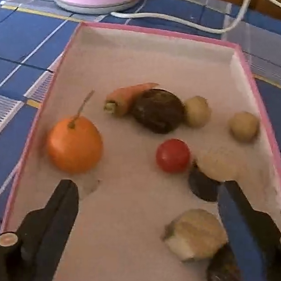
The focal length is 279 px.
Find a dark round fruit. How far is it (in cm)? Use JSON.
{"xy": [159, 111], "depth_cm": 22.0}
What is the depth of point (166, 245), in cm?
16.5
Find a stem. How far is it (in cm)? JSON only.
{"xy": [72, 123], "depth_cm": 18.0}
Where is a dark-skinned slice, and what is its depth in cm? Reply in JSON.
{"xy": [213, 174], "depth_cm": 17.8}
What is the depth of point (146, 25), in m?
0.355
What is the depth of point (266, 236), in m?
0.074
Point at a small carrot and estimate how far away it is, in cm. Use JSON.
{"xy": [127, 97], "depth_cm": 22.9}
